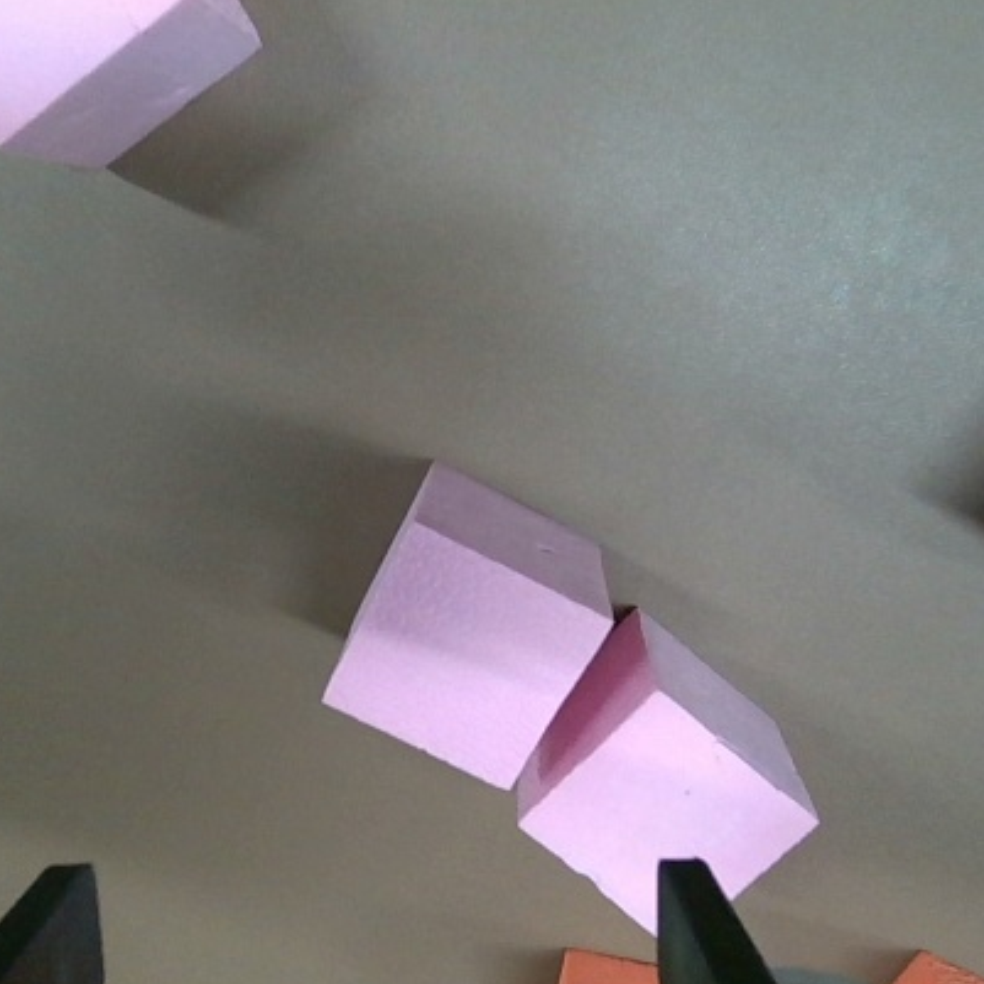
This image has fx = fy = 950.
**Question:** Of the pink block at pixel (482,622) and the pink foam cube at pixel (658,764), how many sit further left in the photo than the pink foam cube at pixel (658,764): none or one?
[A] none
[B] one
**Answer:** [B]

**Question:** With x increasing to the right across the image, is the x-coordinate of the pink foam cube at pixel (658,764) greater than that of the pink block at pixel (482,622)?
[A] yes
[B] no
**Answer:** [A]

